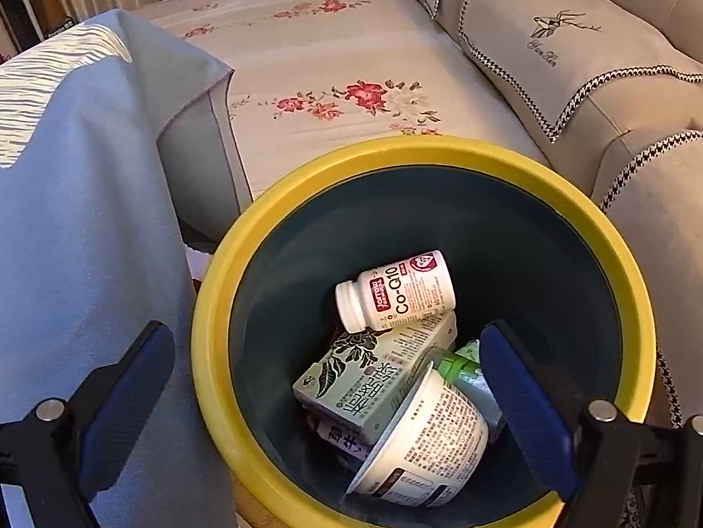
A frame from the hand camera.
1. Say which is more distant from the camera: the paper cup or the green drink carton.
the green drink carton
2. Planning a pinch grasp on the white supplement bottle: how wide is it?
44 mm
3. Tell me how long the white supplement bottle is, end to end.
83 mm
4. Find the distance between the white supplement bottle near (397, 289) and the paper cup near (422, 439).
117 mm
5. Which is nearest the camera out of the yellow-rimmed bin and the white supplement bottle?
the yellow-rimmed bin
